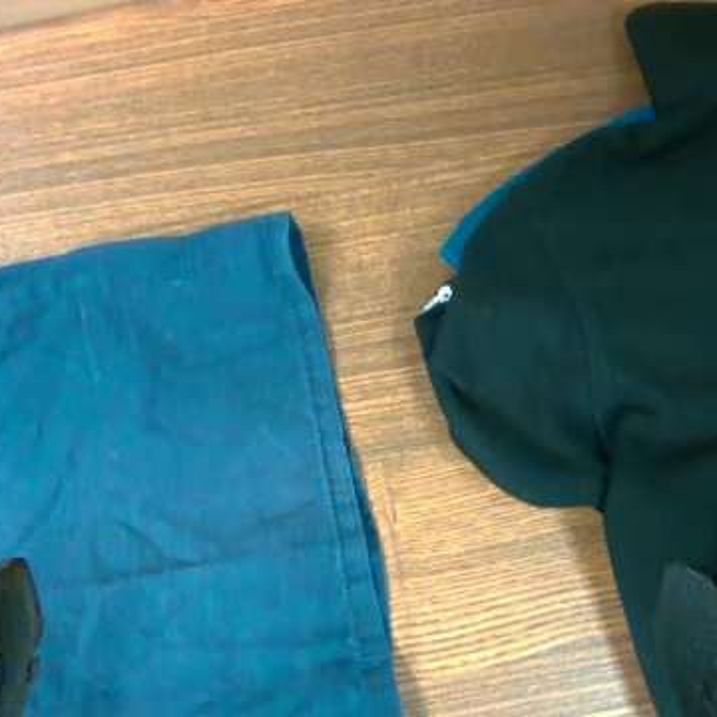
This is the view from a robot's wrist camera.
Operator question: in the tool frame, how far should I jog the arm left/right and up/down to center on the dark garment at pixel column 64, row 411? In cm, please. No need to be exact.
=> Left: 15 cm / down: 8 cm
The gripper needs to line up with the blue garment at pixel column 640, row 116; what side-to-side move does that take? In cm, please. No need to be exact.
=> Right: 14 cm
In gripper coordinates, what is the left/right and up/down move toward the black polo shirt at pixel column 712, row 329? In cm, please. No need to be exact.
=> Right: 16 cm / down: 4 cm
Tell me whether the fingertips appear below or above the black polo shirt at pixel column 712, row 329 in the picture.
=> Below
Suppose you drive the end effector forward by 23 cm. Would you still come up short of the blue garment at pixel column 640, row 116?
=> Yes
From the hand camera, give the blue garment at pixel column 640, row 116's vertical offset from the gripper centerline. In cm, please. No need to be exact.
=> Up: 5 cm
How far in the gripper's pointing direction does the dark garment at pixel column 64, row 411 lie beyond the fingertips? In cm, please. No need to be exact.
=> About 20 cm
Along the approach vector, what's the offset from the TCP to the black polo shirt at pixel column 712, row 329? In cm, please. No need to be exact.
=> About 21 cm
